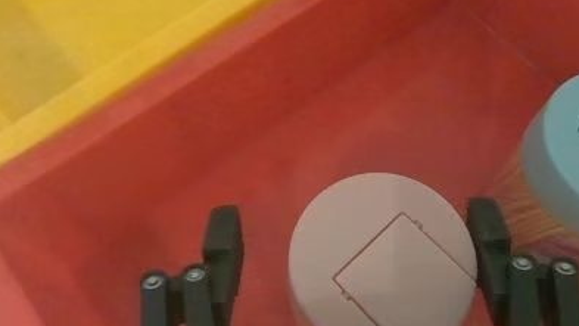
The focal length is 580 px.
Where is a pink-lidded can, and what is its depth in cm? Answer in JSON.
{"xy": [380, 269], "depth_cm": 14.9}
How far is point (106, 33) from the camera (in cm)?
28.0
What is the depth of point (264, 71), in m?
0.218
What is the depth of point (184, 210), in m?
0.238
